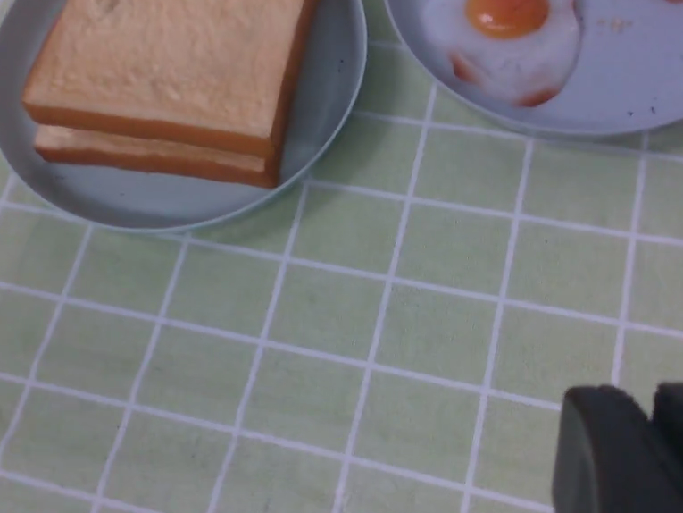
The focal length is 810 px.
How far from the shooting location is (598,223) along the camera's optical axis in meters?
0.352

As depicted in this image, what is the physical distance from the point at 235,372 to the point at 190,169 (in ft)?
0.320

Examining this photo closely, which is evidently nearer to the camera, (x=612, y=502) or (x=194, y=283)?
(x=612, y=502)

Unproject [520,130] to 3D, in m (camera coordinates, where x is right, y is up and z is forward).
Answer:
(0.078, 0.056, 0.360)

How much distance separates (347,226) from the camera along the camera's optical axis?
0.364 metres

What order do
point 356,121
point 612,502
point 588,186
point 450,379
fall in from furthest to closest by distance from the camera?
point 356,121 → point 588,186 → point 450,379 → point 612,502

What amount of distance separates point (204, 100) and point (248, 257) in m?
0.072

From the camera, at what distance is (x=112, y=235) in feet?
1.230

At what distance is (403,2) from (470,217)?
0.375 ft

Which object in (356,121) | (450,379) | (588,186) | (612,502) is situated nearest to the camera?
(612,502)

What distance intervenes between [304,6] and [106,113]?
0.328 feet

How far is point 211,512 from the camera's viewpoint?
323mm

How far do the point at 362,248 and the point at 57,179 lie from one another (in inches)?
5.99

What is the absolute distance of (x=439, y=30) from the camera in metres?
0.388

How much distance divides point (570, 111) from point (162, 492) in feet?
0.796

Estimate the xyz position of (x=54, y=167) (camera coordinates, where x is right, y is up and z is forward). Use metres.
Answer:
(-0.139, 0.043, 0.389)

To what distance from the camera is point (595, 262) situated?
1.134 ft

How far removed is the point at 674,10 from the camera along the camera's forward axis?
15.09 inches

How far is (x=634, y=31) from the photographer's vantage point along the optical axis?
1.251 feet

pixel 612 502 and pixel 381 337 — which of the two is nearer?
pixel 612 502

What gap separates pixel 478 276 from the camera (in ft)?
1.144

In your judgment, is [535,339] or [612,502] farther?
[535,339]

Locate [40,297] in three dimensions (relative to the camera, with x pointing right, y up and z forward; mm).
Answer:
(-138, -19, 367)
